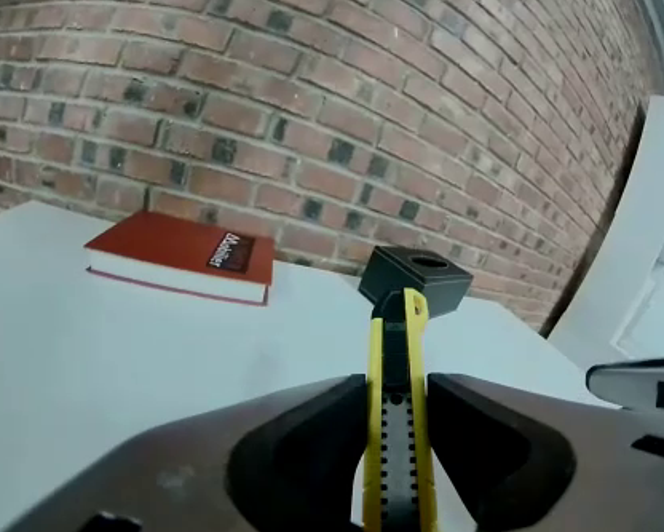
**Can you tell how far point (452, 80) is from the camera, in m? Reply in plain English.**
Looking through the camera, point (452, 80) is about 0.362 m away.

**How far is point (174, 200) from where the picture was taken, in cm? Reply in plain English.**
Point (174, 200) lies at roughly 39.3 cm from the camera.

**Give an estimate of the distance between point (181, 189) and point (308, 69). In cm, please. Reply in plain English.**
The distance from point (181, 189) to point (308, 69) is 28.8 cm.

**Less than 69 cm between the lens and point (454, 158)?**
Yes.

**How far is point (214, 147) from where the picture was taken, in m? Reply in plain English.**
The estimated depth of point (214, 147) from the camera is 0.369 m.

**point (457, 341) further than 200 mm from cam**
Yes.

